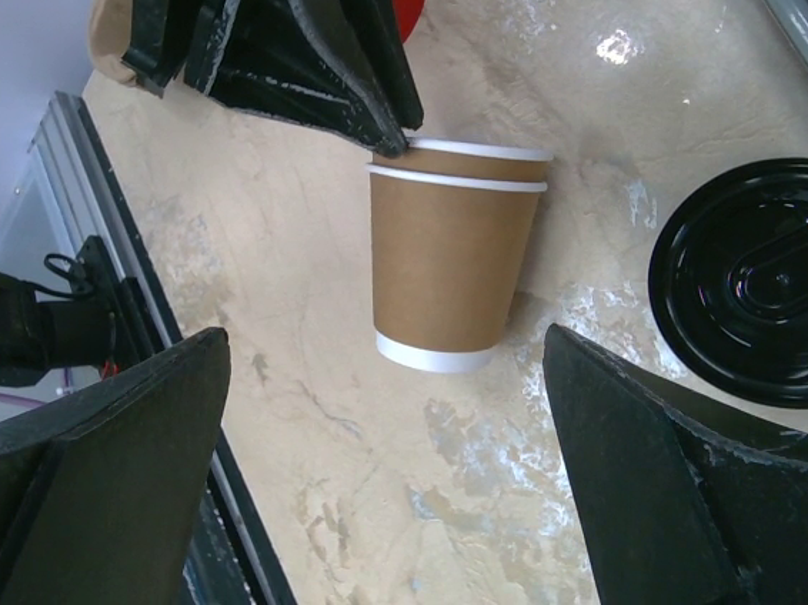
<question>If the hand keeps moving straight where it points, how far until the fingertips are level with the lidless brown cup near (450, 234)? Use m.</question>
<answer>The lidless brown cup near (450, 234) is 0.08 m ahead.</answer>
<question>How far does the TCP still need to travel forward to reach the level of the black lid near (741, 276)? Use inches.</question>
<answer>Roughly 2 in ahead of the tips.</answer>
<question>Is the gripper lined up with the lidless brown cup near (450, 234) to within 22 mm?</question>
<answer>No</answer>
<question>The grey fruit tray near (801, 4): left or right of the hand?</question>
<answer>Should be right.</answer>
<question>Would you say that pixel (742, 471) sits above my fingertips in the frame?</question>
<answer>No.</answer>
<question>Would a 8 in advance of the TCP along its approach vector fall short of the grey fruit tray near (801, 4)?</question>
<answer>No</answer>
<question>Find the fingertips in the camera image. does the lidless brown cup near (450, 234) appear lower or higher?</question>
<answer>In the camera image, the lidless brown cup near (450, 234) appears higher than the fingertips.</answer>
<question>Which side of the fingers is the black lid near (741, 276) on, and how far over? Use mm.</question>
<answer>Looks like 140 mm to the right.</answer>
